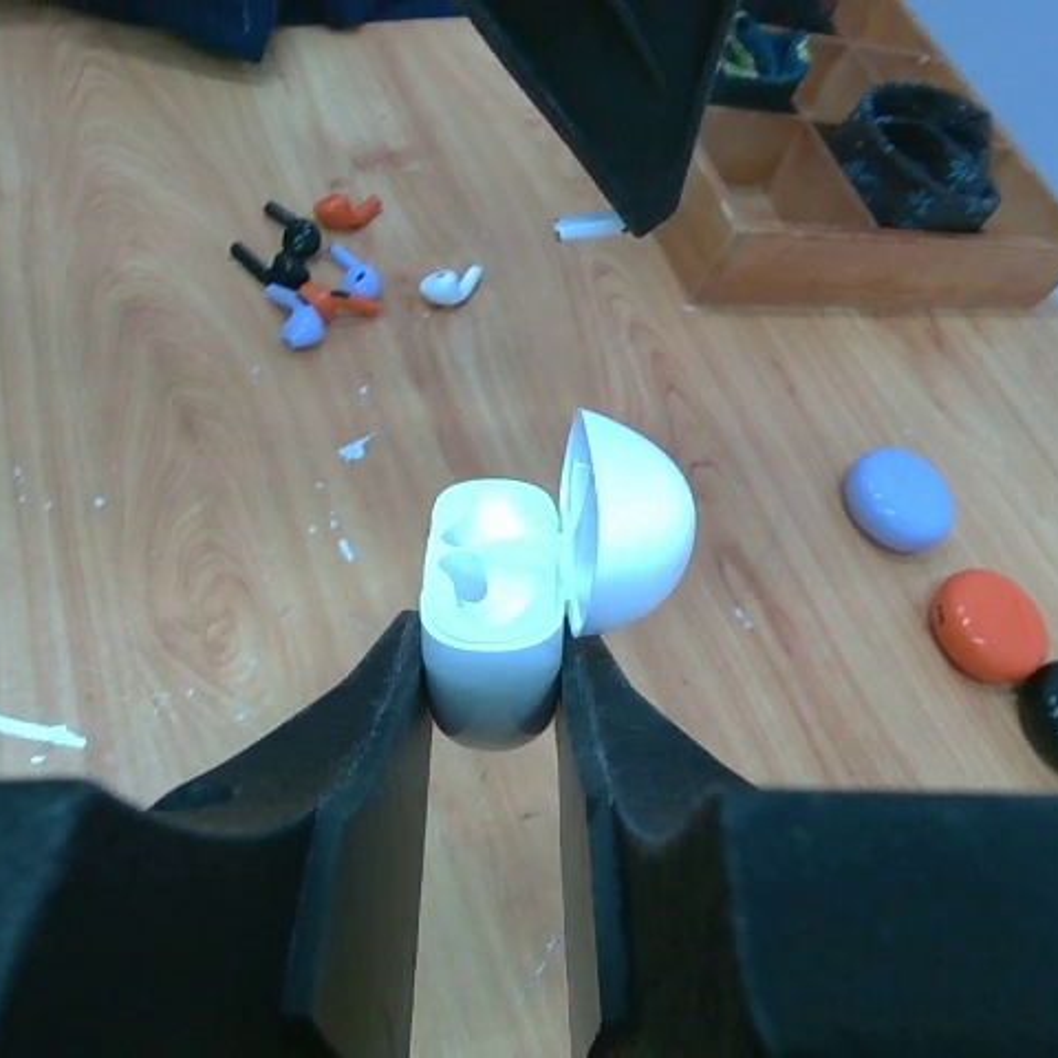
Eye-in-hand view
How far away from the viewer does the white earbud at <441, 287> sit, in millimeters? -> 359 millimeters
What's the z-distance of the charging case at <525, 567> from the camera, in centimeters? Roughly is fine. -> 12 centimeters
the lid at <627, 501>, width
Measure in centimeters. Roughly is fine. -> 2 centimeters
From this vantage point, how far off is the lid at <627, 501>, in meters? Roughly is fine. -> 0.12 meters
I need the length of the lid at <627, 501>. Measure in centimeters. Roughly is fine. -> 3 centimeters
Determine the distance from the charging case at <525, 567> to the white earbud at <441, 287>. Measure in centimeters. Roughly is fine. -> 26 centimeters
